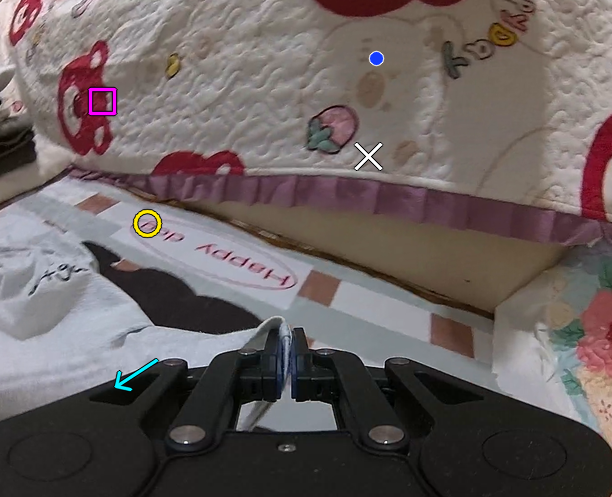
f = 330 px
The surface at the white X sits 42.0 centimetres from the camera.
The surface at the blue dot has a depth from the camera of 36.9 centimetres.
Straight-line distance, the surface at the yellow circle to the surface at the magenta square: 28.4 centimetres.
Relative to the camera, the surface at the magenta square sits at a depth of 51.3 centimetres.
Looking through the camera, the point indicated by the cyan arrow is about 6.8 centimetres away.
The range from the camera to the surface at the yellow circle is 48.9 centimetres.
